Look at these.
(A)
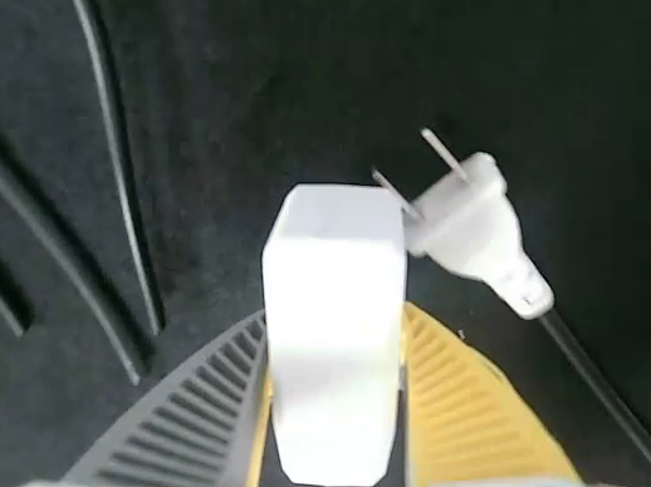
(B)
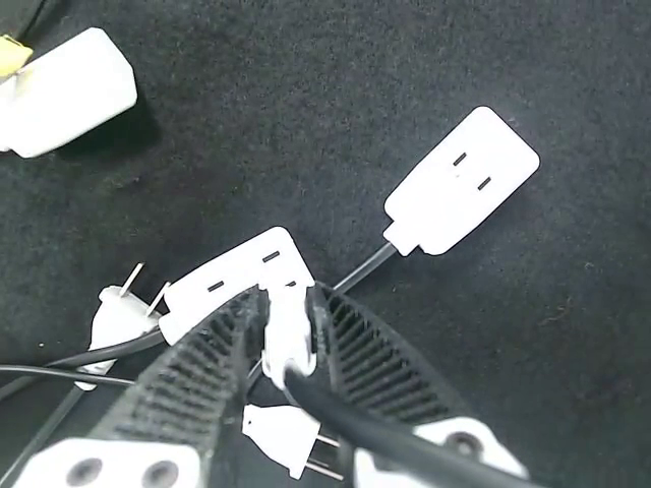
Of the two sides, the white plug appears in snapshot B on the right.
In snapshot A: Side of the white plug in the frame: right.
